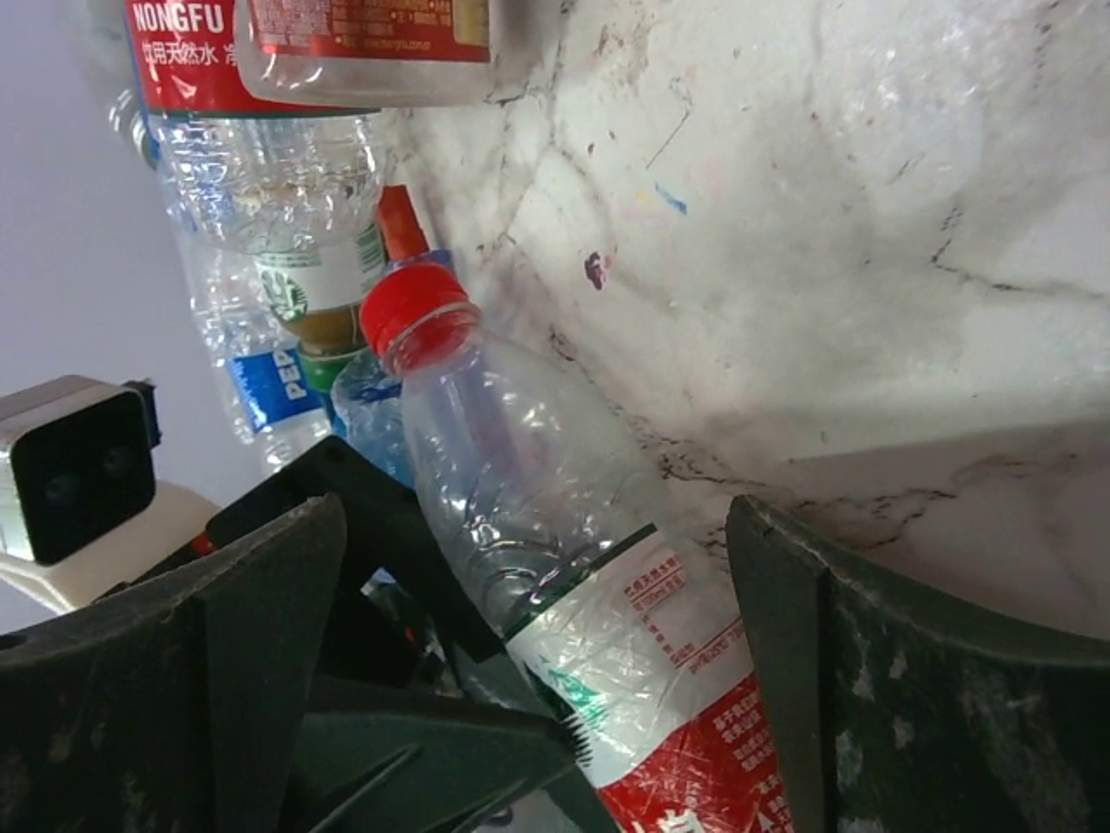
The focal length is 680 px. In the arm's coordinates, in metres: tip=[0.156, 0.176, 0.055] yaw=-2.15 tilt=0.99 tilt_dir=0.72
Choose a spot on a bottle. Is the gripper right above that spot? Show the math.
Bottle: pixel (557, 530)
Spot straight below the gripper: (595, 480)
Error right in the image ≈ 0.001 m
Error up in the image ≈ -0.008 m
Image right, in the arm's axes = (cos(yaw), sin(yaw)) = (cos(-2.15), sin(-2.15)) = (-0.547, -0.837)
Image up, in the arm's axes = (-sin(yaw), cos(yaw)) = (0.837, -0.547)
Move = error right × image right + error up × image up = 0.001 × (-0.547, -0.837) + (-0.008) × (0.837, -0.547) = (-0.007, 0.004) m
Target = tip + move = (0.156, 0.176) + (-0.007, 0.004) = (0.149, 0.180) m
Distance to move = √((-0.007)² + 0.004²) = 0.008 m
Lined up (within 0.02 m)? 0.008 < 0.02, so yes
